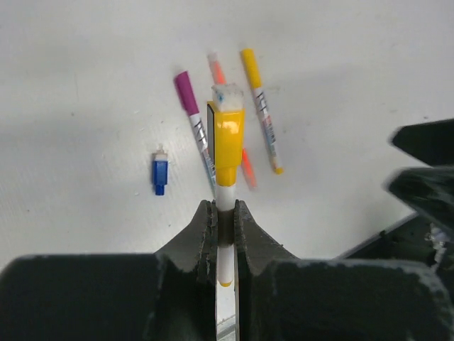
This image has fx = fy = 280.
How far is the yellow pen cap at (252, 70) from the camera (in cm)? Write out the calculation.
Actual span ≈ 4.1 cm
Opposite edges: (246, 49), (257, 87)
Apparent span = sqrt((257 - 246)^2 + (87 - 49)^2) = 40 px
Distance from the camera = focal length * actual span / apparent span = 280 * 4.1 / 40 = 28.7 cm
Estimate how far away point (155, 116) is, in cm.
26.7
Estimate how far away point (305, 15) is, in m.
0.332
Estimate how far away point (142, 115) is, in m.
0.262
